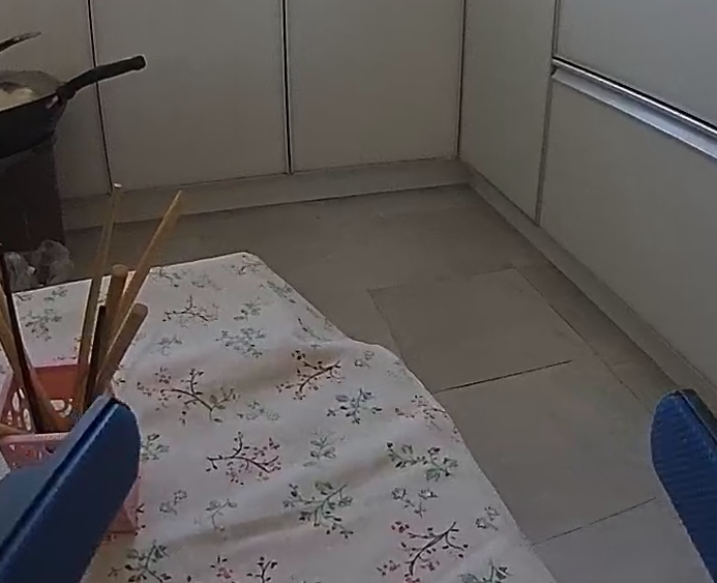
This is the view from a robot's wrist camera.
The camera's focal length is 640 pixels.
How far from point (438, 67) is the chopsticks at pixel (102, 317)?
(1) 203 cm (2) 122 cm (3) 44 cm (4) 74 cm

2

Along the viewing direction, how far away is point (448, 194)?
(1) 153 cm (2) 244 cm

1

Estimate the real-world distance between point (448, 194) and point (426, 465).
(1) 187 cm (2) 304 cm (3) 495 cm (4) 115 cm

4

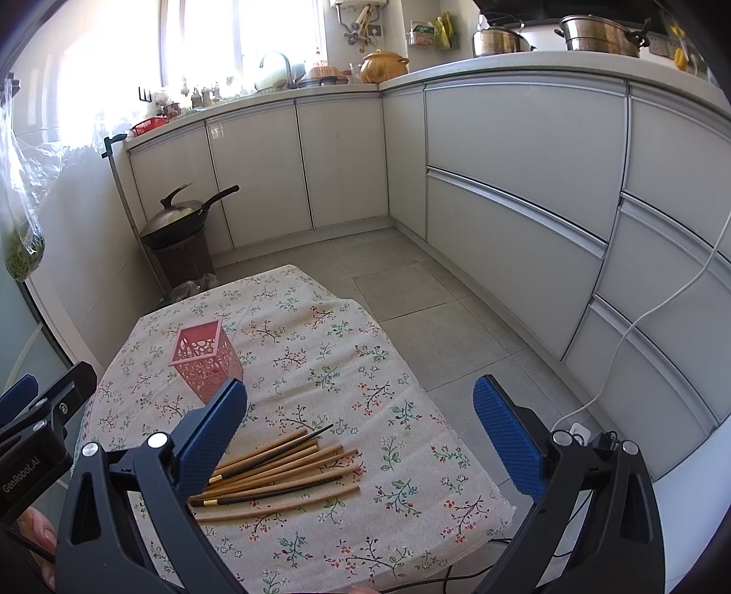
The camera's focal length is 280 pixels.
How far from point (287, 340) is the grey tiled floor at pixel (411, 292)?
(1) 64 cm (2) 36 cm

1

Along the viewing direction, how far away is the grey tiled floor at pixel (411, 292)?
(1) 102 cm (2) 194 cm (3) 367 cm

1

Estimate the real-world distance between point (261, 170) and point (404, 421).
(1) 119 cm (2) 81 cm (3) 175 cm

1

